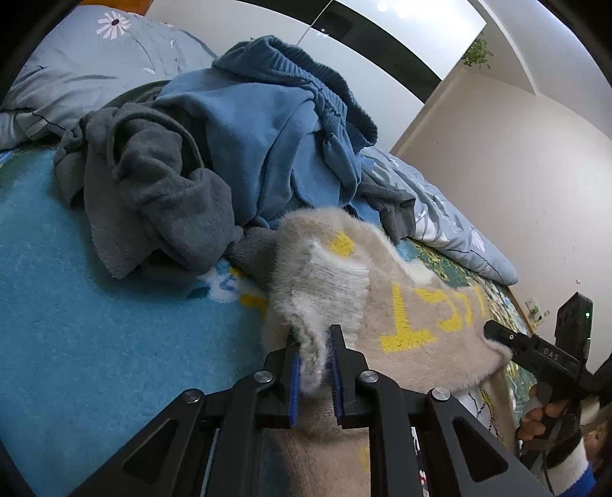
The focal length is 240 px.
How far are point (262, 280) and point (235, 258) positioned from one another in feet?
0.093

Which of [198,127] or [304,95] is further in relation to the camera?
[304,95]

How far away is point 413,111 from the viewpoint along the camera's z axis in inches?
54.41

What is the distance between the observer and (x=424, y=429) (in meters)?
0.060

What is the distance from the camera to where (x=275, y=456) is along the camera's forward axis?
0.316 feet

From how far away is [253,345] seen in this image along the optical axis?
145mm

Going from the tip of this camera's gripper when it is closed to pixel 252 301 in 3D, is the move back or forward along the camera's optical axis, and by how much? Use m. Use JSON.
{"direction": "forward", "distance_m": 0.038}

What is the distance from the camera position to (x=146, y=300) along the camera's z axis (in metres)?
0.125

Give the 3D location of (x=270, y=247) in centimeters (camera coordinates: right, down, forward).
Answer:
(-3.0, -1.8, 17.9)

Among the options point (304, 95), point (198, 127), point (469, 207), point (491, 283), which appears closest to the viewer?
point (198, 127)

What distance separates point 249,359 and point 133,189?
0.396ft

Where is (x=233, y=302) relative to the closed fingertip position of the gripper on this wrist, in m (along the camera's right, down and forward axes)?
(-0.053, -0.012, 0.030)

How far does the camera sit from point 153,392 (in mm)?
93

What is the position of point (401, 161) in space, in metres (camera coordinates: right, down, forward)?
(0.574, -0.676, 1.274)

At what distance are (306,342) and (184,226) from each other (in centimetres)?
8.6

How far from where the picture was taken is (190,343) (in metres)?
0.124

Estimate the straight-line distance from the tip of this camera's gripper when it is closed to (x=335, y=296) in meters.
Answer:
0.025

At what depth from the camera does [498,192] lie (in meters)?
1.665

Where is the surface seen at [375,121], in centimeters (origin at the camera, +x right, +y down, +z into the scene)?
(48.4, -109.4, 143.3)

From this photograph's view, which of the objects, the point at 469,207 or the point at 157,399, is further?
the point at 469,207

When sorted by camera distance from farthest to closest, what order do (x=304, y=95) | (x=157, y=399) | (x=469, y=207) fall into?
(x=469, y=207) → (x=304, y=95) → (x=157, y=399)

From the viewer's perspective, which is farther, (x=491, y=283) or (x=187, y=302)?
(x=491, y=283)

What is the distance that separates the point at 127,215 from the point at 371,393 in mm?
148

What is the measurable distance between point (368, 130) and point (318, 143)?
0.314 ft

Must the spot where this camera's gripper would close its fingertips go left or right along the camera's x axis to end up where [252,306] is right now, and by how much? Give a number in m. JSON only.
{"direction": "left", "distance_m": 0.041}

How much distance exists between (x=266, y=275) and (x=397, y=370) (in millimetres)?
118

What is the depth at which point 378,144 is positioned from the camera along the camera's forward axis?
158.1 centimetres
